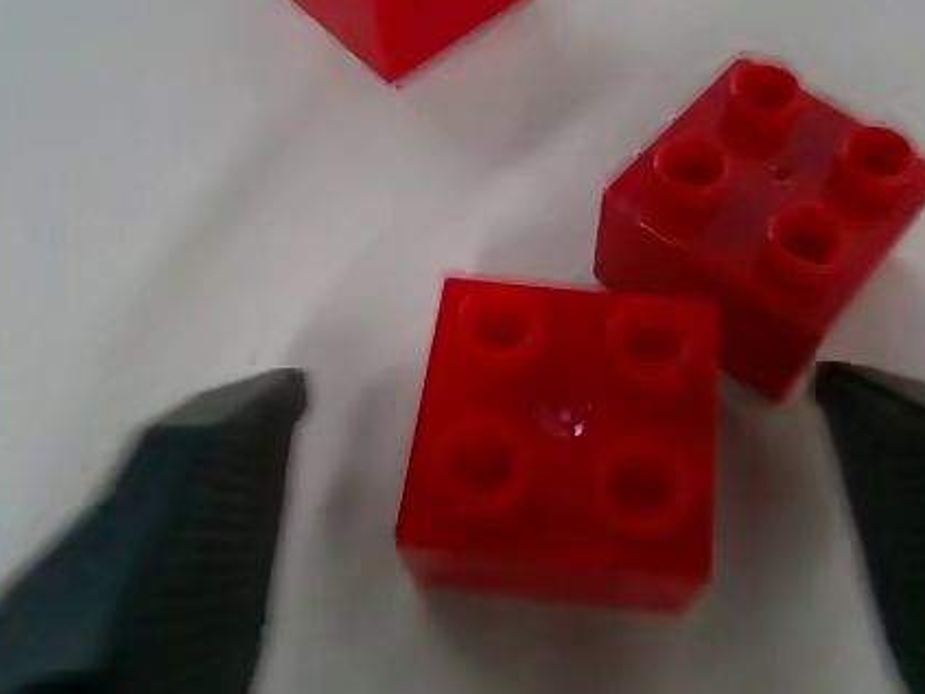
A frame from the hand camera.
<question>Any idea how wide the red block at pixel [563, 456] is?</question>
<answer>That'd be about 3.0 cm.</answer>
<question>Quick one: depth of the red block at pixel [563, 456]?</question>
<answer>I'd say 8.7 cm.</answer>
